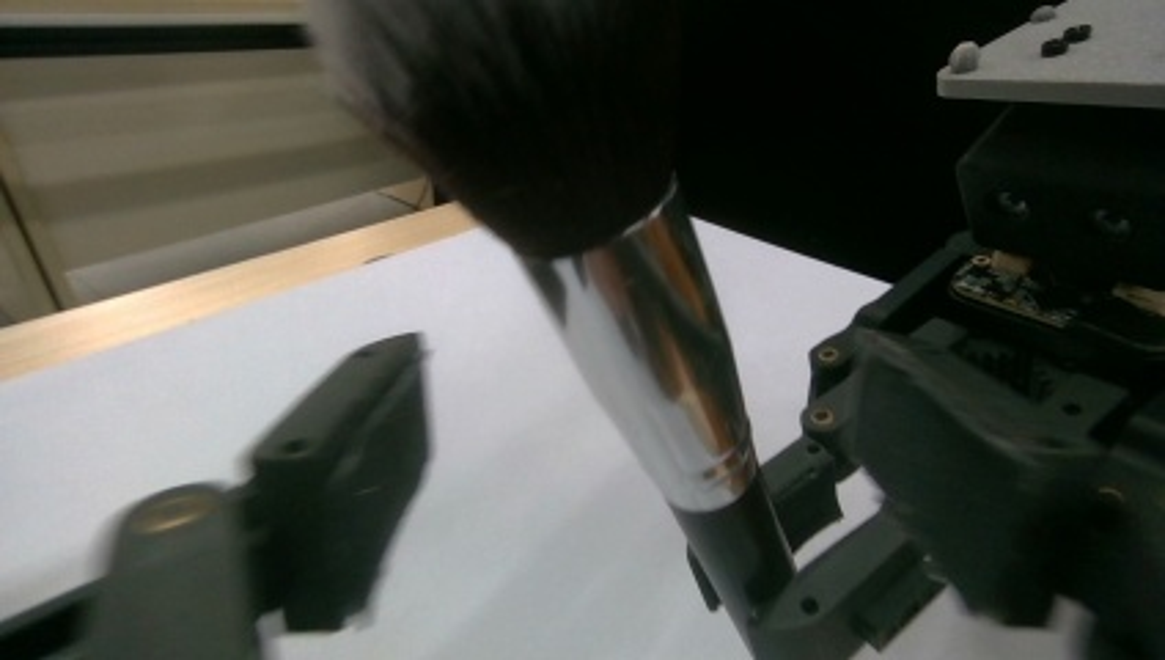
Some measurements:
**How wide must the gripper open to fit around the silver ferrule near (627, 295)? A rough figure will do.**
About 19 millimeters

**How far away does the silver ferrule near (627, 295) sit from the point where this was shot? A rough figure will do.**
About 70 millimeters

